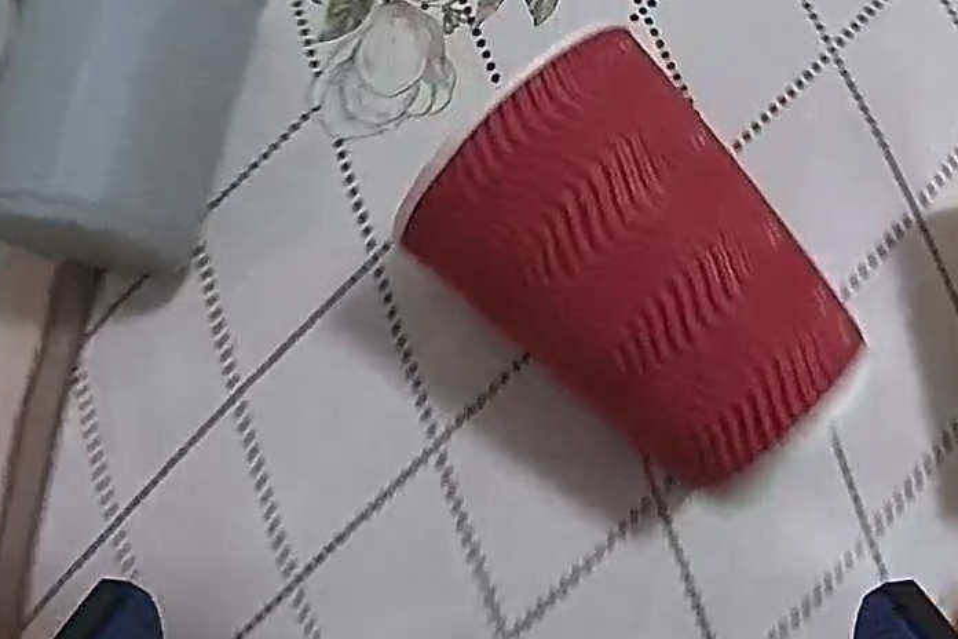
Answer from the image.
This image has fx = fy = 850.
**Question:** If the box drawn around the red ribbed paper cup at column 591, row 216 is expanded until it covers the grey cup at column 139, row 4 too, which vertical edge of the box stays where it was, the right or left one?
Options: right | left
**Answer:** right

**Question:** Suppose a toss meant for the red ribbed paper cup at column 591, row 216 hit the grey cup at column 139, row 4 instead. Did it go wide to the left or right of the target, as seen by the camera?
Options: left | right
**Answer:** left

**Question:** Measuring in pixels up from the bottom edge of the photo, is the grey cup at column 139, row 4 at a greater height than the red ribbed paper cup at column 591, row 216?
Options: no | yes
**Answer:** yes

